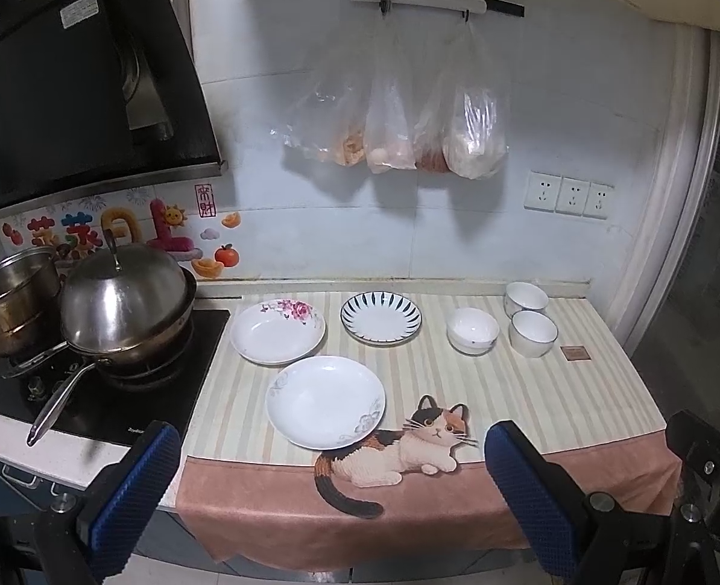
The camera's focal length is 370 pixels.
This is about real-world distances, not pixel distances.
[request] What distance is there between the point at (334, 528) and the point at (450, 535)?
[reply] Approximately 194 mm.
[request] What distance is there between the point at (540, 259) and the point at (46, 387)?
[reply] Approximately 1250 mm.
[request] What distance is there between the point at (637, 398) and the point at (161, 335)?
[reply] Approximately 994 mm.
[request] The point at (540, 259) closer than the point at (335, 416)?
[reply] No
